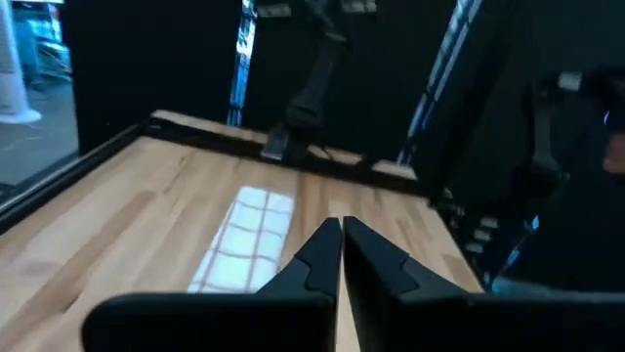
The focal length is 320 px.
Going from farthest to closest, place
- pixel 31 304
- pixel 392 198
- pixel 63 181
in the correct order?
pixel 392 198 > pixel 63 181 > pixel 31 304

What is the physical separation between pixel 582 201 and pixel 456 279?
0.814 meters

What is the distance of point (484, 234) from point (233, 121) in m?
0.791

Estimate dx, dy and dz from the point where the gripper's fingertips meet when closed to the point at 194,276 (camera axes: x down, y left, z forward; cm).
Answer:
(11.6, 17.8, 32.9)

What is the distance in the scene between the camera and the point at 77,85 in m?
0.897

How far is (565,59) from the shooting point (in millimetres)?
852

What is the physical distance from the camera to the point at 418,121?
3.069 feet

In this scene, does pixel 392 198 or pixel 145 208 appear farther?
pixel 392 198

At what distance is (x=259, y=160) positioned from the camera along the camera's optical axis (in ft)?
2.642

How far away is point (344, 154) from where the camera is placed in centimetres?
95.2

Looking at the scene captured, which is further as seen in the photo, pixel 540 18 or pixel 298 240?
pixel 540 18

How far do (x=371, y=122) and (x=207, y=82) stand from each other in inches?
19.16

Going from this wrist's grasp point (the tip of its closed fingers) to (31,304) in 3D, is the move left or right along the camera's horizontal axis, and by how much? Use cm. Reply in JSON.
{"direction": "left", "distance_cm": 32.5}

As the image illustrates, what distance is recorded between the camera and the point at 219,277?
44.8cm

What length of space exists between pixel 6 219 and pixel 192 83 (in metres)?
0.570

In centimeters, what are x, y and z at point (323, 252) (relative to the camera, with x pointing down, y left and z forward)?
(1.8, -0.2, 7.7)

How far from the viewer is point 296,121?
71.0 cm

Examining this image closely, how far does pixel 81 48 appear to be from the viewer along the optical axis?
85.3 cm

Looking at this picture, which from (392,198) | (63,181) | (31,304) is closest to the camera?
(31,304)

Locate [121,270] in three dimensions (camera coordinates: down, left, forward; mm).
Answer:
(121, 257, 416)

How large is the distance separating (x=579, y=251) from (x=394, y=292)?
147.7cm

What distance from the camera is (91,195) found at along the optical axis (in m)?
0.536

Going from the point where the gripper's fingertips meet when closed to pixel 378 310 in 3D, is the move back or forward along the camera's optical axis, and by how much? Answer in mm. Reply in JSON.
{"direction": "back", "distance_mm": 40}

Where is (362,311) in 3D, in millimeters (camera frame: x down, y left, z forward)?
(34, -12, 80)

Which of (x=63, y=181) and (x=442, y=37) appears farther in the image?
(x=442, y=37)

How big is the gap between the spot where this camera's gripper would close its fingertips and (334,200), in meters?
0.610

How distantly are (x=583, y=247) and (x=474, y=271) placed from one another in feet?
2.847
